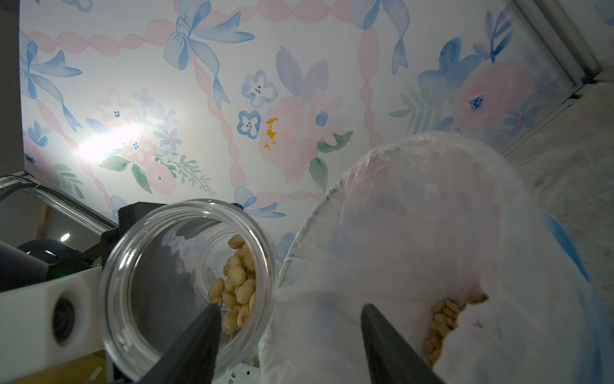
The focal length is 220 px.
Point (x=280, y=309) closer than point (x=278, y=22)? Yes.
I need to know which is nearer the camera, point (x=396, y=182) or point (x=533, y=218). Point (x=533, y=218).
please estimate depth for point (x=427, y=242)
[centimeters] 28.5 centimetres.
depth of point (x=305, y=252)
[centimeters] 31.4 centimetres.
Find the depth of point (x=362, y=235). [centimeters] 30.5 centimetres.
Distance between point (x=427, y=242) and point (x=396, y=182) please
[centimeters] 9.4 centimetres.
